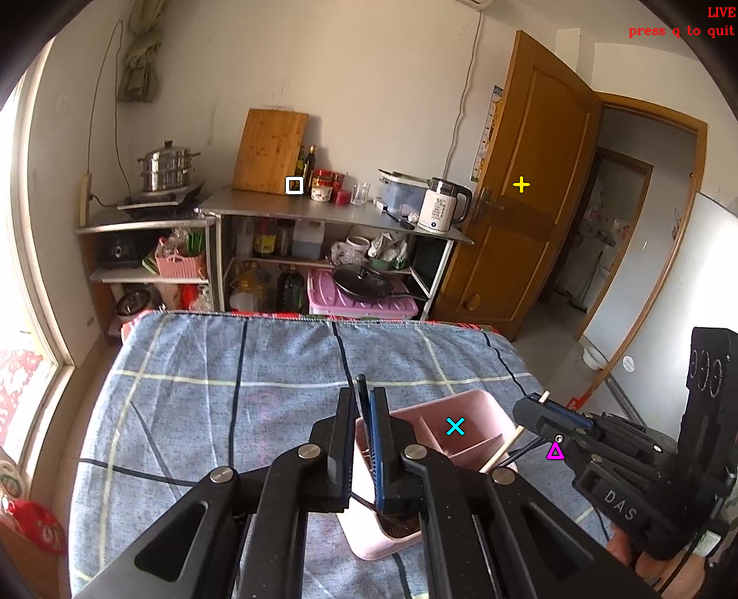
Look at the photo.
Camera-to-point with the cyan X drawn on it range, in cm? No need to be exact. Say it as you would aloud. Twenty-six centimetres
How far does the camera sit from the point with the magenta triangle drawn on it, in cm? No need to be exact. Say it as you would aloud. Thirty-six centimetres
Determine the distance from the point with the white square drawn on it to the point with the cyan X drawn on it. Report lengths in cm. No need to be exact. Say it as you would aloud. One hundred thirty-seven centimetres
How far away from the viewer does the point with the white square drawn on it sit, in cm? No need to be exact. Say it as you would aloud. One hundred twenty-eight centimetres
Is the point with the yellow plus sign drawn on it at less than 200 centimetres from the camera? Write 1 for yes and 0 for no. 1
